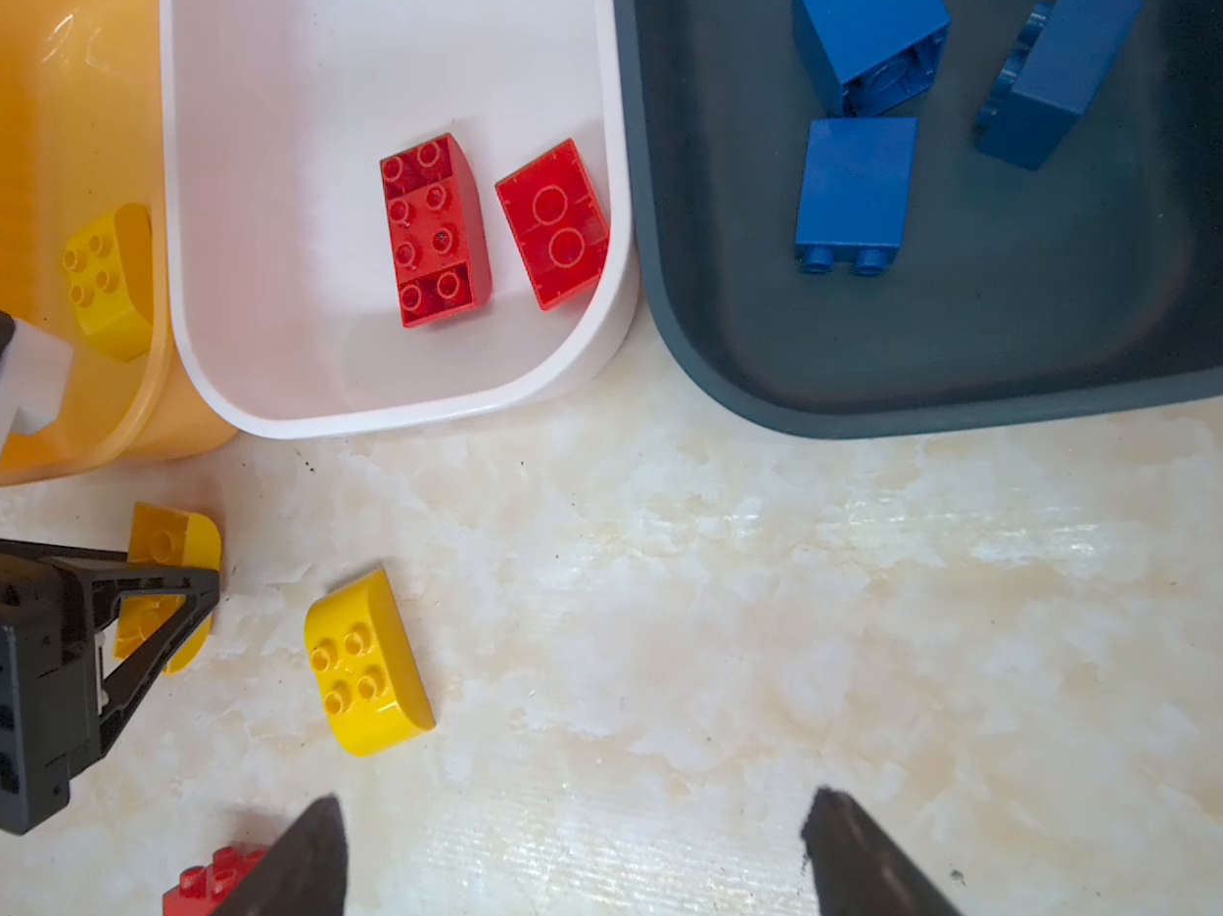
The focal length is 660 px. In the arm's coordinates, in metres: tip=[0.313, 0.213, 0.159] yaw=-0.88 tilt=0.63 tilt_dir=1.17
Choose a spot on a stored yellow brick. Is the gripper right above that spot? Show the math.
Stored yellow brick: at (106, 279)
Spot straight below the gripper: (702, 645)
Error right in the picture ~ -0.254 m
Error up in the picture ~ 0.142 m
Picture right, in the arm's axes = (cos(yaw), sin(yaw)) = (cos(-0.88), sin(-0.88)) = (0.637, -0.771)
Picture up, in the arm's axes = (-sin(yaw), cos(yaw)) = (0.771, 0.637)
Move = error right * picture right + error up * picture up = -0.254 * (0.637, -0.771) + 0.142 * (0.771, 0.637) = (-0.052, 0.286) m
Target = tip + move = (0.313, 0.213) + (-0.052, 0.286) = (0.261, 0.499) m
Distance to move = sqrt((-0.052)**2 + 0.286**2) = 0.291 m
Lined up (within 0.02 m)? 0.291 >= 0.02, so no
